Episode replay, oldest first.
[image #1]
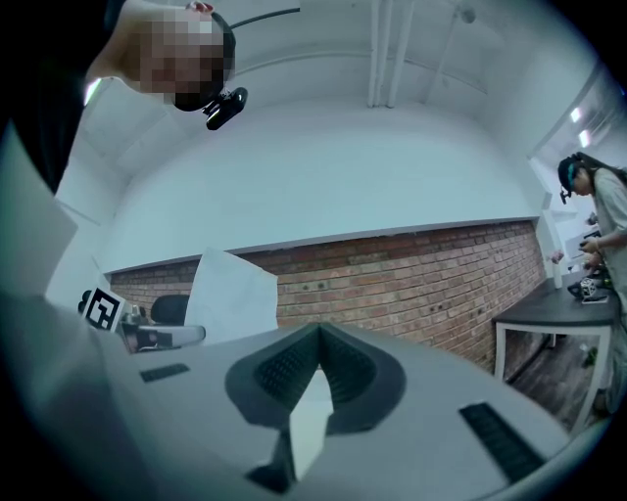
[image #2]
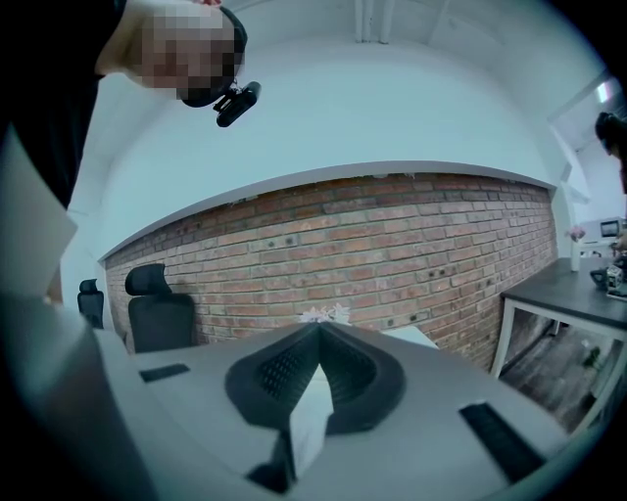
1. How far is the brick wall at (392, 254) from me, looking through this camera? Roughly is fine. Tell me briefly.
Approximately 59 cm.
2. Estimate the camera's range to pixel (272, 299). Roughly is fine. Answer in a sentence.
It's roughly 63 cm from the lens.
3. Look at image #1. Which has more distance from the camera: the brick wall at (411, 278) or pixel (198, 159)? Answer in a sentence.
I'd go with pixel (198, 159).
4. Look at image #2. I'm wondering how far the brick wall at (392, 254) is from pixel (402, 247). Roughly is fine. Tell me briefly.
About 6 cm, straight-line.
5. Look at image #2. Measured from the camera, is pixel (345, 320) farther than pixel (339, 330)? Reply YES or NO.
YES.
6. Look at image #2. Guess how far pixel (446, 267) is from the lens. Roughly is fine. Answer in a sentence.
I'd estimate 55 cm.
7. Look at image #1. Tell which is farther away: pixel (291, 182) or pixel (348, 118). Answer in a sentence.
Pixel (348, 118), it's more distant.
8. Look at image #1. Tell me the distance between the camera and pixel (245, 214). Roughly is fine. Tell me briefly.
Estimated at 80 cm.
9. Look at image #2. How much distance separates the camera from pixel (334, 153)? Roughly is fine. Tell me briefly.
About 50 cm.
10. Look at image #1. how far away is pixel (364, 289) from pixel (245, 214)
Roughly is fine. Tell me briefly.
Straight line: 79 cm.
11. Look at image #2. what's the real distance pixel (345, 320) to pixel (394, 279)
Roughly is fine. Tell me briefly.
29 cm or so.
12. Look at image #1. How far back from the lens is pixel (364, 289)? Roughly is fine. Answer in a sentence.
It's about 76 cm away.
